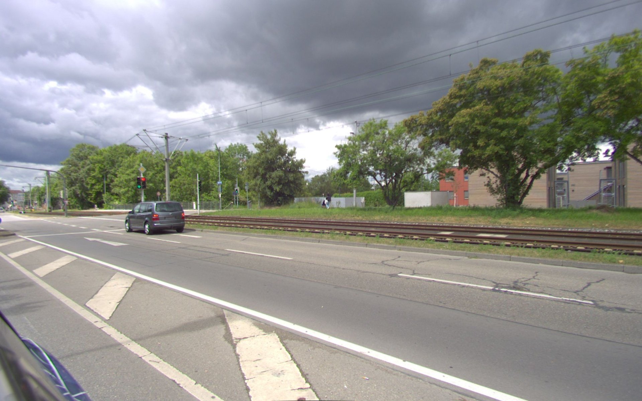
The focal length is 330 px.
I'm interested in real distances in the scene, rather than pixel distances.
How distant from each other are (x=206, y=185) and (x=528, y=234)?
165ft

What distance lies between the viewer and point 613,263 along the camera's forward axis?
6705mm

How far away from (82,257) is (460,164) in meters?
23.3

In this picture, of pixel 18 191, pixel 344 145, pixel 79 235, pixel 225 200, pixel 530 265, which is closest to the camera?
pixel 530 265

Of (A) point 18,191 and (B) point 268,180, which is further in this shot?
(A) point 18,191

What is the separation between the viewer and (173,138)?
3013cm

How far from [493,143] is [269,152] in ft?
98.5

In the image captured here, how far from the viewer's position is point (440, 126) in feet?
69.4

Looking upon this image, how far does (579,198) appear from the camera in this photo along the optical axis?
1881 inches

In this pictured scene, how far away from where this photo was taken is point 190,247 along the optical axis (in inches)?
451

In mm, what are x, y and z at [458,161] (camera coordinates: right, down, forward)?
(10071, -2581, 23543)

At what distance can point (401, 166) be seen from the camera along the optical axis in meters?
23.9

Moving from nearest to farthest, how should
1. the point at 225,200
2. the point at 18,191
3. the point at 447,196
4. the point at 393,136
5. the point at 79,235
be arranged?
the point at 79,235, the point at 393,136, the point at 447,196, the point at 225,200, the point at 18,191

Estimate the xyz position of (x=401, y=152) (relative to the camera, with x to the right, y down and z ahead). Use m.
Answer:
(5.67, -3.04, 22.16)

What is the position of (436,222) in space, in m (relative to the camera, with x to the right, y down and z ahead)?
(6.48, 1.23, 17.90)

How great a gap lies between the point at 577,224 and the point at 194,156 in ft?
165

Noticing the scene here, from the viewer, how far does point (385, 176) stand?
25594 mm

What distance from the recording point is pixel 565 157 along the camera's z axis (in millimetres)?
16469

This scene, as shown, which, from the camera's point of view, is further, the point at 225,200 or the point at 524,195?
the point at 225,200

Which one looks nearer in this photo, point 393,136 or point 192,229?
point 192,229

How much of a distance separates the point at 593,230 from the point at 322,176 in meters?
62.6

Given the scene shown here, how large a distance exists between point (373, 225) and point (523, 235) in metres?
7.71

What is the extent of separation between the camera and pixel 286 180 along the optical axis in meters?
40.4
